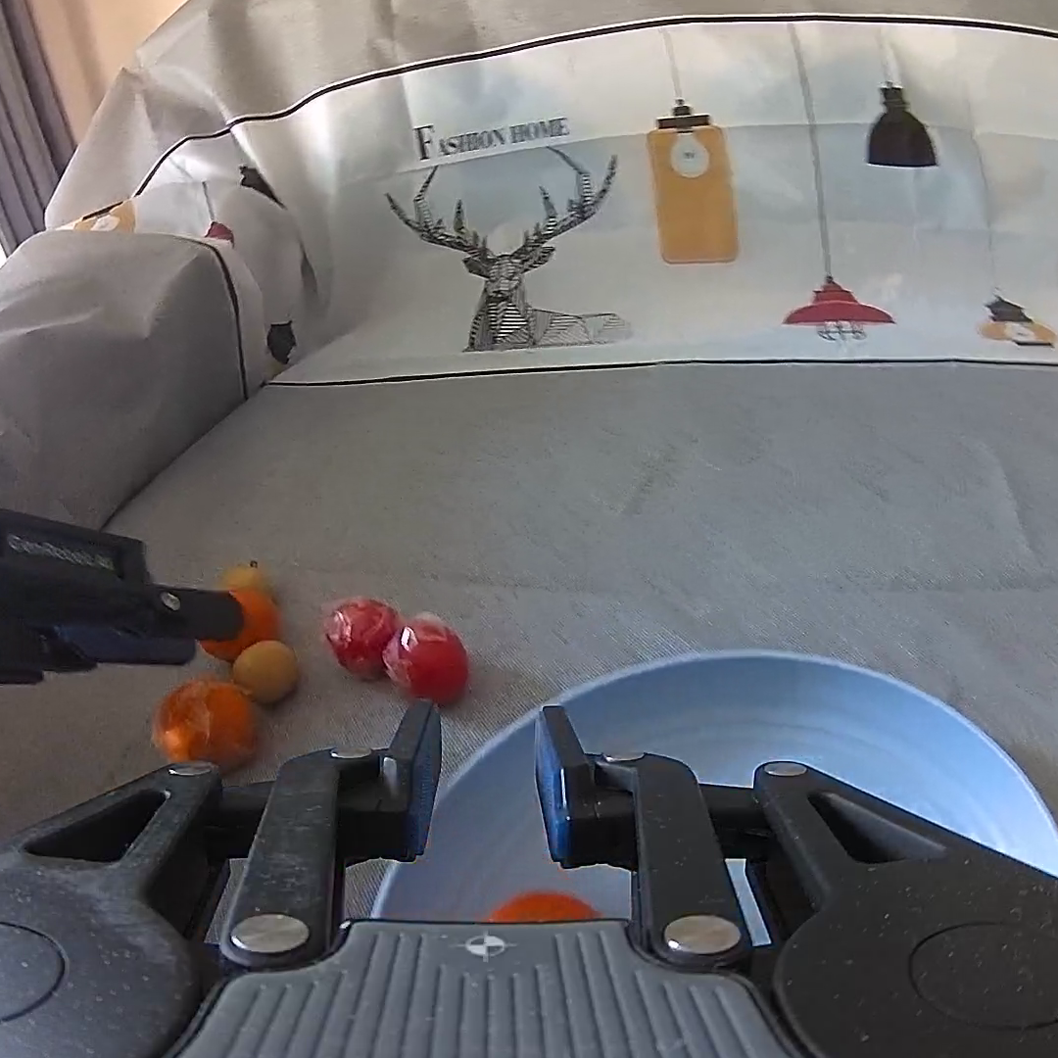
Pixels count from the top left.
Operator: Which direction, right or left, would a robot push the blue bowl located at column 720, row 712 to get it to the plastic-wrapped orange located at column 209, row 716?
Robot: left
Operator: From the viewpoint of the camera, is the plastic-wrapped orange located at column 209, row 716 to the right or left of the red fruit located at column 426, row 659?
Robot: left
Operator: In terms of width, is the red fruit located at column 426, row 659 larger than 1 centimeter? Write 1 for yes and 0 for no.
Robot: 1
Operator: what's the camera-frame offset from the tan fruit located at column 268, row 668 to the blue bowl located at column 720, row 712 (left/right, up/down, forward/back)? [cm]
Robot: 16.7 right; 0.5 down; 5.9 back
